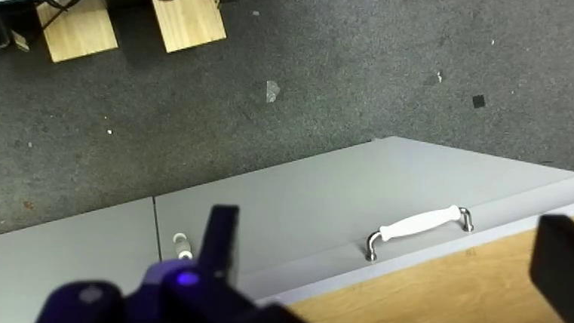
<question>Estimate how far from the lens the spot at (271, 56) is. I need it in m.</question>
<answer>1.5 m</answer>
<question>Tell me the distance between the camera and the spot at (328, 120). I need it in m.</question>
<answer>1.5 m</answer>
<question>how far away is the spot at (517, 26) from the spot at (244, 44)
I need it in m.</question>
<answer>0.8 m</answer>
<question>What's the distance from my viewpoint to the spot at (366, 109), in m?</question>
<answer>1.5 m</answer>
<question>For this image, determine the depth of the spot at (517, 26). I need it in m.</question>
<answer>1.6 m</answer>
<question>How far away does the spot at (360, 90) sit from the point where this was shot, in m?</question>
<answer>1.5 m</answer>
